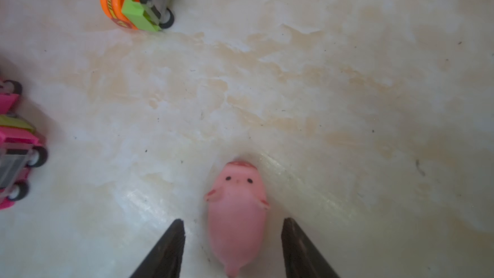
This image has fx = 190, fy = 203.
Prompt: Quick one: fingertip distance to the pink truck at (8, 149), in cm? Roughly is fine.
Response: 13 centimeters

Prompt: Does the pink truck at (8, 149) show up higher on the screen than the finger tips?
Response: yes

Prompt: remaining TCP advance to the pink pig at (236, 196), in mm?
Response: 6 millimeters

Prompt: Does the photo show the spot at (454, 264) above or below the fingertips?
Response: below

